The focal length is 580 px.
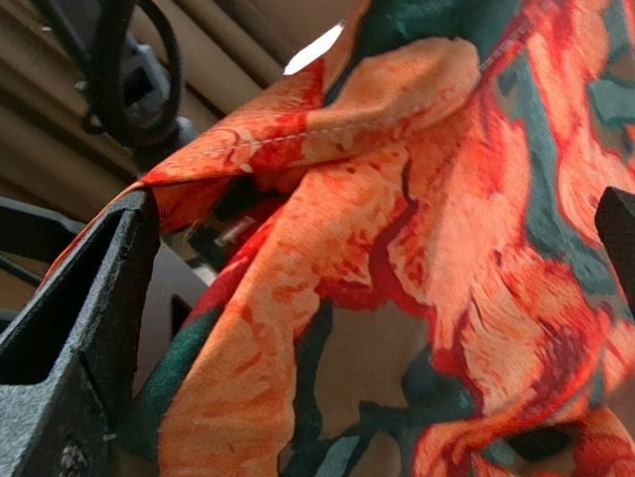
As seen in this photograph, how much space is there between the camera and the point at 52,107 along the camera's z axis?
149.3 centimetres

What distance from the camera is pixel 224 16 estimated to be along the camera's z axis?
1402 millimetres

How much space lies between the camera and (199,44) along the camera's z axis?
139.1 centimetres

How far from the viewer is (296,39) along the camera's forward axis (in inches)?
60.53

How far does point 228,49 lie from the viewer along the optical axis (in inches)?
57.45

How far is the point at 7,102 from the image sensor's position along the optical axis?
1.454 m

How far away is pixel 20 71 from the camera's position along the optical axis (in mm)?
1387

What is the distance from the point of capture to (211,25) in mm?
1400
